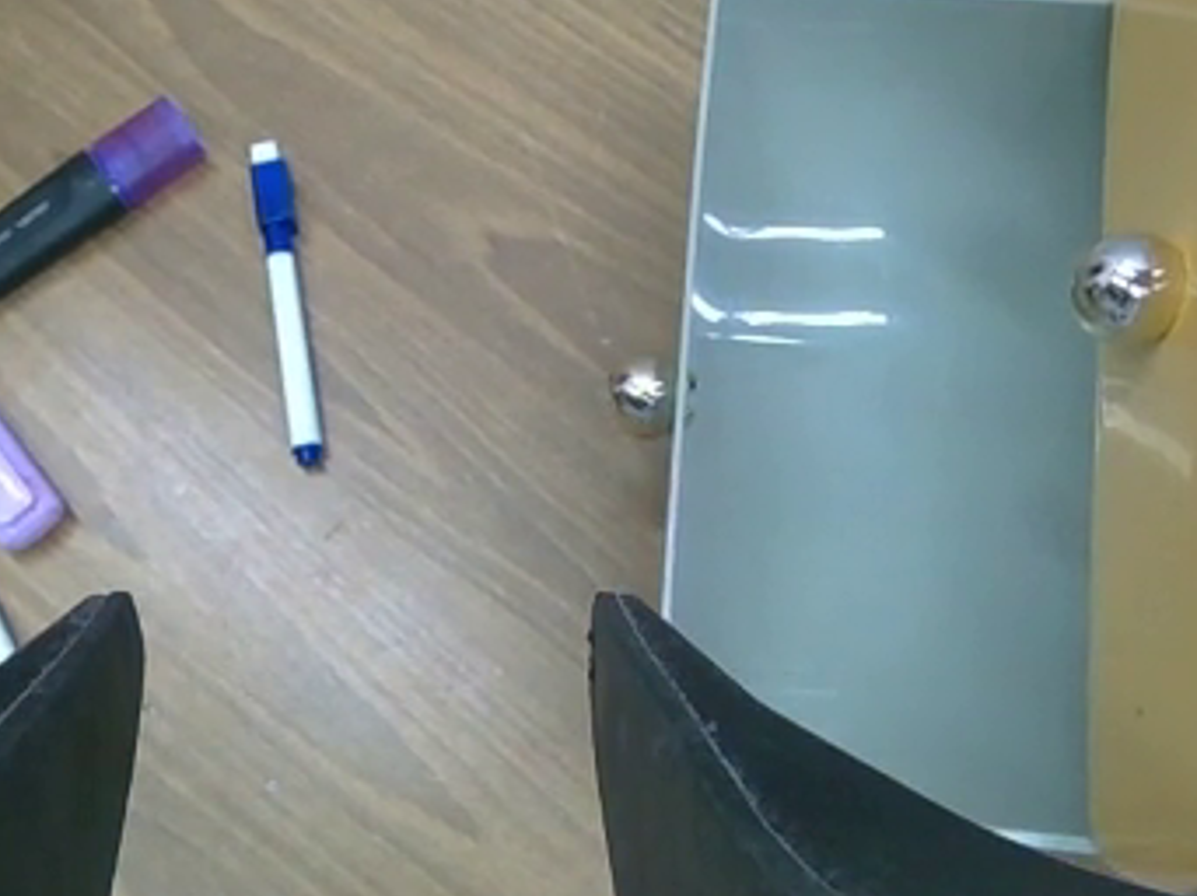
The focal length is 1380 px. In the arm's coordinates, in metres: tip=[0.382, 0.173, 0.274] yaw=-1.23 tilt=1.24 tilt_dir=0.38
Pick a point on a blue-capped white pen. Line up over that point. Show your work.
Blue-capped white pen: pixel (271, 173)
Spot straight below the gripper: (496, 839)
Gap right in the image ≈ -0.067 m
Gap up in the image ≈ 0.211 m
Image right, in the arm's axes = (cos(yaw), sin(yaw)) = (cos(-1.23), sin(-1.23)) = (0.334, -0.942)
Image up, in the arm's axes = (-sin(yaw), cos(yaw)) = (0.942, 0.334)
Move = gap right * image right + gap up * image up = -0.067 * (0.334, -0.942) + 0.211 * (0.942, 0.334) = (0.176, 0.134) m
New position = tip + move = (0.382, 0.173) + (0.176, 0.134) = (0.558, 0.307) m
Length of the move = sqrt(0.176^2 + 0.134^2) = 0.221 m
Lined up before the move (within 0.02 m)? 0.221 >= 0.02, so no
